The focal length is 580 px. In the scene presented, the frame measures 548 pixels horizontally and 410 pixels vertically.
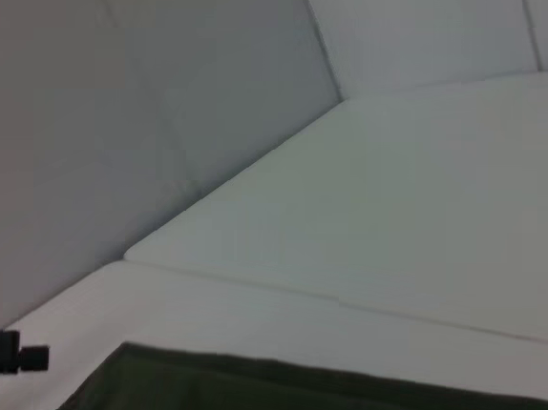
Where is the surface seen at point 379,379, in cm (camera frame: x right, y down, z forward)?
(7.7, 12.8, 42.8)

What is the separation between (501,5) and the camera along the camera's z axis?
2.932 feet

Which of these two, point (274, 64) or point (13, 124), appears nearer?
point (13, 124)

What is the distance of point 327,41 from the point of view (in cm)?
114.0

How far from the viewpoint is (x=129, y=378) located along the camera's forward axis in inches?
21.35

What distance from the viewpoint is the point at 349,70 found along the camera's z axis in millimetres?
1148

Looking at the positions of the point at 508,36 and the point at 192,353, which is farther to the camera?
the point at 508,36

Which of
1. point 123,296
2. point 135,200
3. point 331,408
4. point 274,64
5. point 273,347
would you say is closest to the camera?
point 331,408

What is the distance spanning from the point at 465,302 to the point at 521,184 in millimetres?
207

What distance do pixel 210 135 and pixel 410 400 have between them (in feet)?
2.240

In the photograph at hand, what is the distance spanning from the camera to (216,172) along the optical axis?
1.013 m

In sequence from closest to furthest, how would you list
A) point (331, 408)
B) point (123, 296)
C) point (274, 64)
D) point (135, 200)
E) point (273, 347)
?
point (331, 408) < point (273, 347) < point (123, 296) < point (135, 200) < point (274, 64)

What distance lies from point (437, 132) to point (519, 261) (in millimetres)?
393

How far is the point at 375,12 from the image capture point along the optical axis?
3.397ft

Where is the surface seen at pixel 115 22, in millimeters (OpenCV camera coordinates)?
(-234, -271, 864)

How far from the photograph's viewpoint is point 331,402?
0.424 m

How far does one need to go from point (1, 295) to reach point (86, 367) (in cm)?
24.8

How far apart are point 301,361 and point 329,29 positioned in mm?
799

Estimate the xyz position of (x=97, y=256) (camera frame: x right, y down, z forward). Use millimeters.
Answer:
(-262, 76, 870)

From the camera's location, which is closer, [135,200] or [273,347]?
[273,347]

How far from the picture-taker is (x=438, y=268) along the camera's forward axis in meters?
0.529

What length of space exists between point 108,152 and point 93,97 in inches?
3.21

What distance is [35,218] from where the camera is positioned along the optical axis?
0.802 meters
